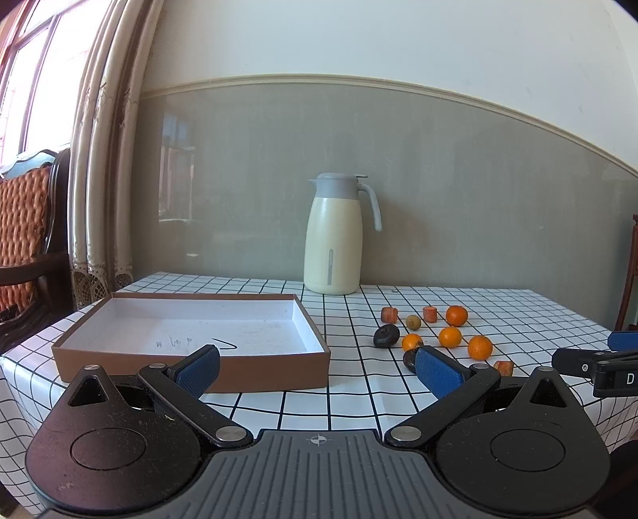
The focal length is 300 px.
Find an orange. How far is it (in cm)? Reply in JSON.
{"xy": [479, 346], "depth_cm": 37.8}
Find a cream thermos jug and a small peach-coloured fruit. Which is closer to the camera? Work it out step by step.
Cream thermos jug: at (335, 228), depth ~ 64.5 cm
Small peach-coloured fruit: at (388, 314), depth ~ 51.9 cm
Comparison: 51.9 < 64.5
Closer to the camera: small peach-coloured fruit
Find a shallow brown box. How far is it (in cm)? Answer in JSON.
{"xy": [271, 346], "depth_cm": 41.4}
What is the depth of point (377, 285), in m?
0.778
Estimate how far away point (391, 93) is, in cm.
70.1
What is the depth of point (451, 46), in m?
0.666
